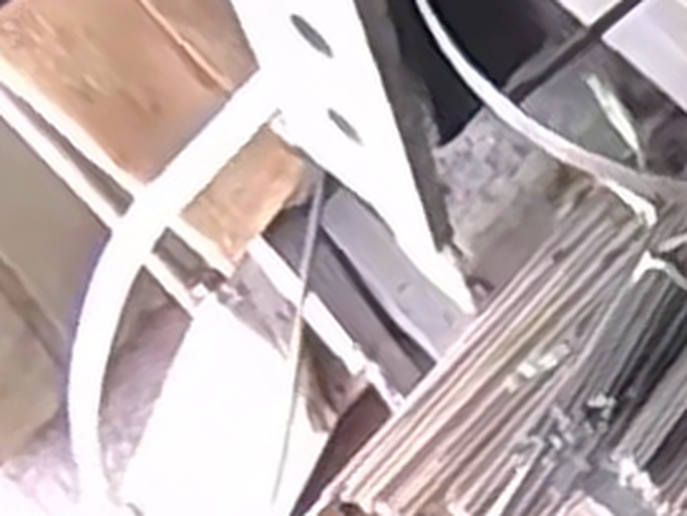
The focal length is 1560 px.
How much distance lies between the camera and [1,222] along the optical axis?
1293mm

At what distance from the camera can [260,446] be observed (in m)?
1.419

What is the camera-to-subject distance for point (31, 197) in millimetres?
1284

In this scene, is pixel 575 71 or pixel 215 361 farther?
pixel 215 361

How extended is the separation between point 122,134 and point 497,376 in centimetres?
32.2

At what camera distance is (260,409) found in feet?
4.600

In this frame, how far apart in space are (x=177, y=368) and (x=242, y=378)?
0.184 feet

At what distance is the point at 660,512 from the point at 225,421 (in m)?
0.532

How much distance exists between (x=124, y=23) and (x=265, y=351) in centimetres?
34.5

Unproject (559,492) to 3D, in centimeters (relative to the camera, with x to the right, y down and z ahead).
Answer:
(13.7, 14.9, 99.5)

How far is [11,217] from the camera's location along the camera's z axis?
1292mm

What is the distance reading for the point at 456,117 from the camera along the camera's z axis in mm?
1067

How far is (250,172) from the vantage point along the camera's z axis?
1248 millimetres

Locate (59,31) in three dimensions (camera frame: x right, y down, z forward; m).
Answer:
(-0.192, -0.157, 1.124)

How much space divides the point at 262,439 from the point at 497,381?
430 mm

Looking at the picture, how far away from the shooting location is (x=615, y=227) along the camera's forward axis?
107.0cm

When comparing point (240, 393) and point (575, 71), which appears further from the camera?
point (240, 393)

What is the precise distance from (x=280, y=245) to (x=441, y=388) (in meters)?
0.282

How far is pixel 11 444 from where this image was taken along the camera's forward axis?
58.34 inches

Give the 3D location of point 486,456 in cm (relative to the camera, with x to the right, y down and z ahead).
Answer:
(9.2, 12.7, 100.8)
